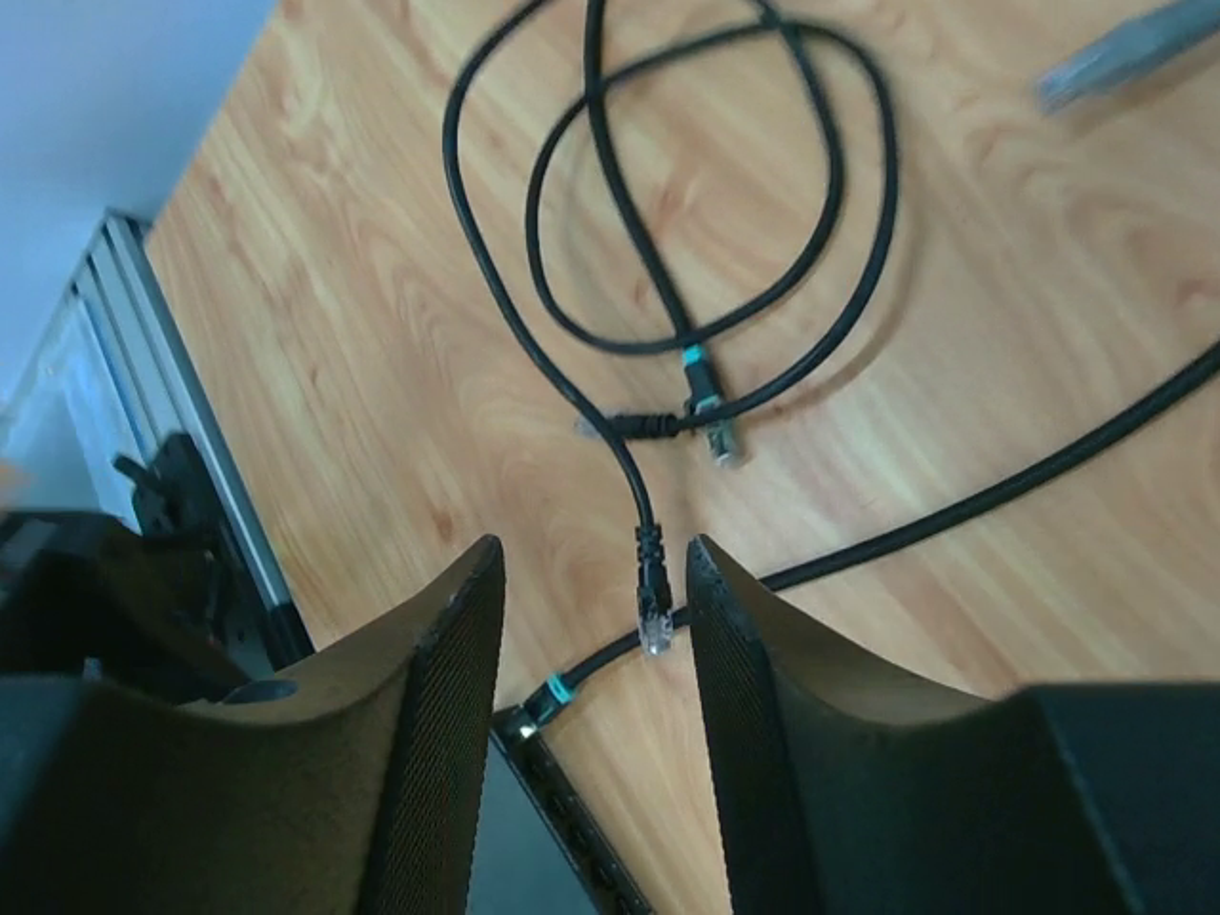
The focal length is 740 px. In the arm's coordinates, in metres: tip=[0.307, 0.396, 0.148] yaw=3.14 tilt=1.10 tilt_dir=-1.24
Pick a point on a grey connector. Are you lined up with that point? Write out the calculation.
Grey connector: at (1146, 42)
Going straight down, the gripper lands at: (796, 554)
Error right in the image ~ 0.109 m
Error up in the image ~ 0.132 m
Image right, in the arm's axes = (cos(yaw), sin(yaw)) = (cos(3.14), sin(3.14)) = (-1.000, 0.002)
Image up, in the arm's axes = (-sin(yaw), cos(yaw)) = (-0.002, -1.000)
Move = error right * image right + error up * image up = 0.109 * (-1.000, 0.002) + 0.132 * (-0.002, -1.000) = (-0.109, -0.132) m
Goal = tip + move = (0.307, 0.396) + (-0.109, -0.132) = (0.198, 0.264) m
Distance to move = sqrt((-0.109)**2 + (-0.132)**2) = 0.171 m
Lined up (within 0.02 m)? 0.171 >= 0.02, so no
